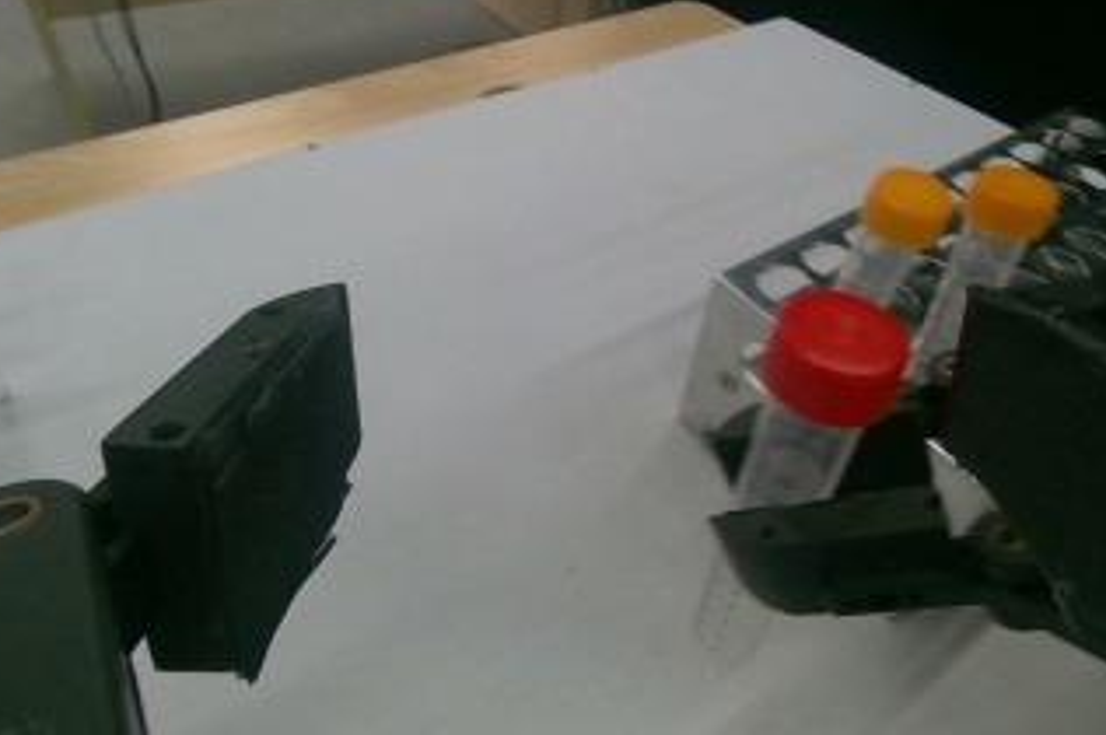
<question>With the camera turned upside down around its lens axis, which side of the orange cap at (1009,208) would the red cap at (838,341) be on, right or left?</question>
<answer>right</answer>
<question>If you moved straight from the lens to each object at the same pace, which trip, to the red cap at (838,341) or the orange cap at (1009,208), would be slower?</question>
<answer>the orange cap</answer>
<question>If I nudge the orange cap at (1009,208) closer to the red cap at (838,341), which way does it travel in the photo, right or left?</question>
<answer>left</answer>
